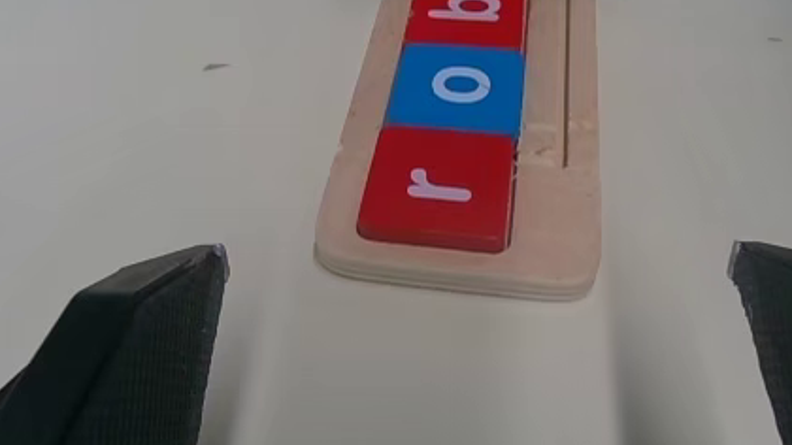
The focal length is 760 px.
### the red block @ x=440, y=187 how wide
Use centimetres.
3 cm

